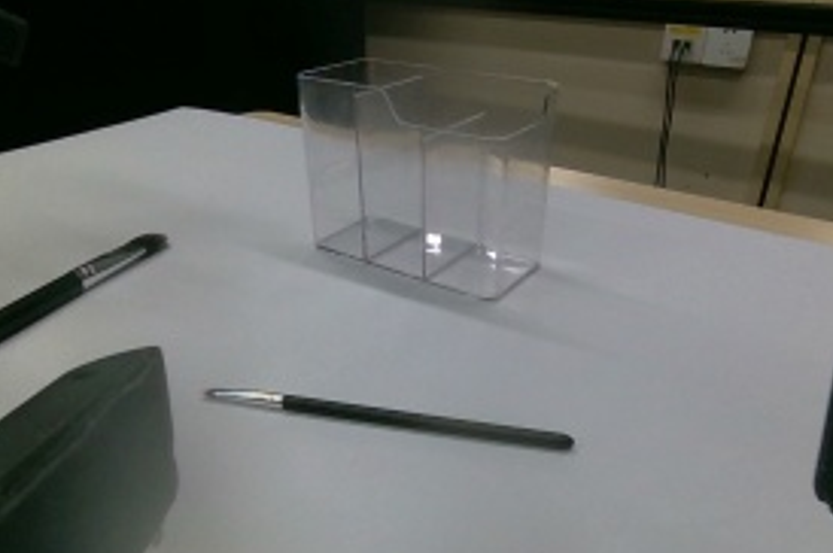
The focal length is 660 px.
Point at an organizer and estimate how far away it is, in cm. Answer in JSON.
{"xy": [427, 135], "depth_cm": 31.3}
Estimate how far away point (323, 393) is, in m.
0.28
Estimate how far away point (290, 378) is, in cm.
28.5
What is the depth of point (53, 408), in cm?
6.8
